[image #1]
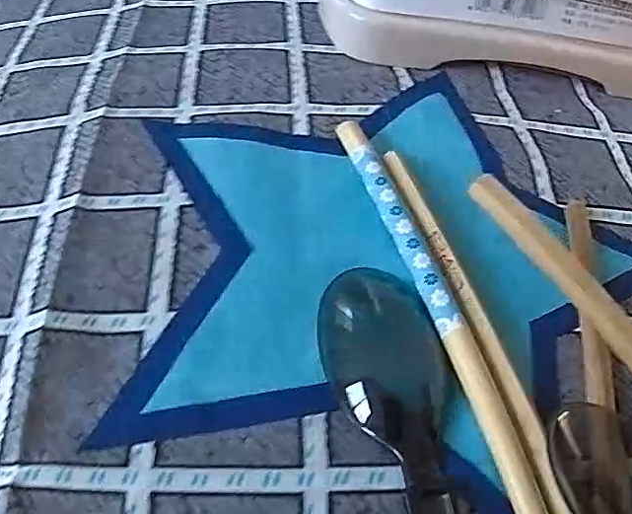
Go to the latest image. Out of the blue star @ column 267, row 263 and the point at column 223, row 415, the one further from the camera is the blue star @ column 267, row 263.
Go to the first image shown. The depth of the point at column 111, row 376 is 14.1 centimetres.
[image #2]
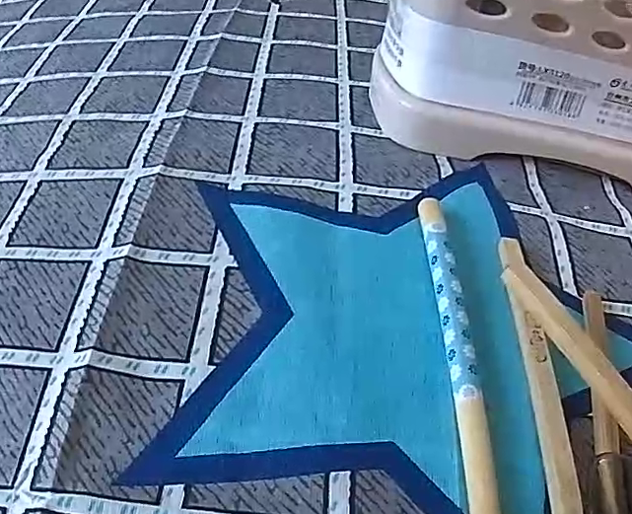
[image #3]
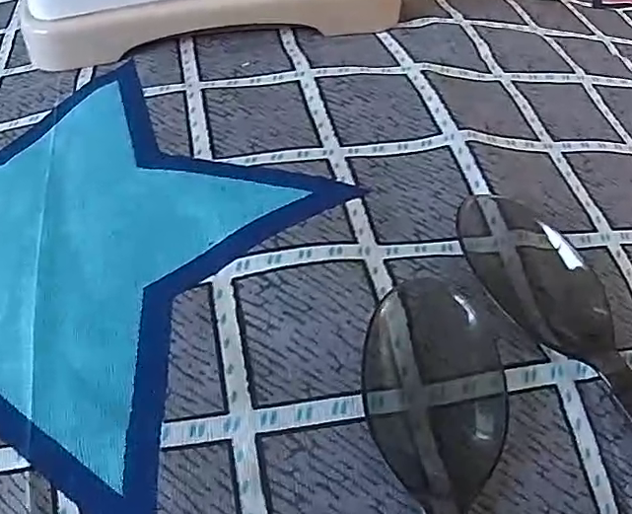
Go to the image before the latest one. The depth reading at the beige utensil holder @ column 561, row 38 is 20.8 centimetres.
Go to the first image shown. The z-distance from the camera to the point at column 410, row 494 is 12.6 centimetres.
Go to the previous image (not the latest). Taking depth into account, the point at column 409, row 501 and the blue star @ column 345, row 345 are 4.9 centimetres apart.
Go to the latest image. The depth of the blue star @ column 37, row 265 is 15.4 centimetres.
